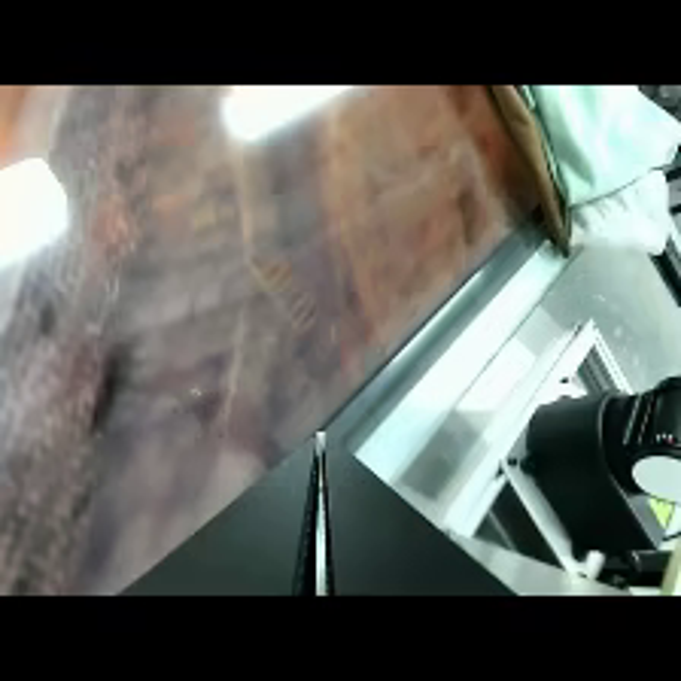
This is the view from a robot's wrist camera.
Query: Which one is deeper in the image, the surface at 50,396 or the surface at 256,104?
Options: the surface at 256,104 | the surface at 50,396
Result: the surface at 256,104
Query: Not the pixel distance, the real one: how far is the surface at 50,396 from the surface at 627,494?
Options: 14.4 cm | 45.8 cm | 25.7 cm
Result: 45.8 cm
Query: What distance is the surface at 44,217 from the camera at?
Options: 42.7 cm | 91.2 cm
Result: 42.7 cm
